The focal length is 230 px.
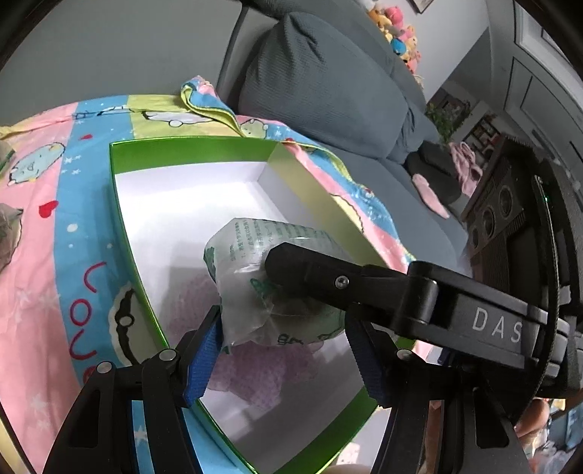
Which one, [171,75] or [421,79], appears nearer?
[171,75]

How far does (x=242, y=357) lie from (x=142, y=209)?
170 mm

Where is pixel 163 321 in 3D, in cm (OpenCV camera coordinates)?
(-10.0, 6.5, 15.3)

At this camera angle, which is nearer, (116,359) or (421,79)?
(116,359)

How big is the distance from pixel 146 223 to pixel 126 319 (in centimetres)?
9.5

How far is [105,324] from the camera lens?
0.125 meters

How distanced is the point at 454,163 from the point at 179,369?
160.6 cm

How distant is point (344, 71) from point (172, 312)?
0.615 m

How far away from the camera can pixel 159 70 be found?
1.204ft

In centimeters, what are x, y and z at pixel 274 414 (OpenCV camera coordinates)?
(-1.2, 13.6, 14.1)

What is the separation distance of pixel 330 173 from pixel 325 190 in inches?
9.36

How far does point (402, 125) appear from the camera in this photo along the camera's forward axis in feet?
2.872

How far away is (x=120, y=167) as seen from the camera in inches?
6.50

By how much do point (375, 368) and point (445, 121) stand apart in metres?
2.237

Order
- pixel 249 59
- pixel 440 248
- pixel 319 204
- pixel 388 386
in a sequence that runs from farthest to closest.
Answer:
pixel 440 248 > pixel 249 59 > pixel 319 204 > pixel 388 386

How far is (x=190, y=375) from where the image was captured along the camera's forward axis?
63mm

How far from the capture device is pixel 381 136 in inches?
29.36

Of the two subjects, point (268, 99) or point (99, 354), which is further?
point (268, 99)

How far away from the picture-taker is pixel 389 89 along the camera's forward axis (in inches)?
25.48

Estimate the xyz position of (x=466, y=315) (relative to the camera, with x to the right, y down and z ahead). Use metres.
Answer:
(0.046, 0.020, 0.046)

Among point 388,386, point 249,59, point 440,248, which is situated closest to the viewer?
point 388,386

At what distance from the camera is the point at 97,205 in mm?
182

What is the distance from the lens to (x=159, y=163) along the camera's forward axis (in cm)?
19.6
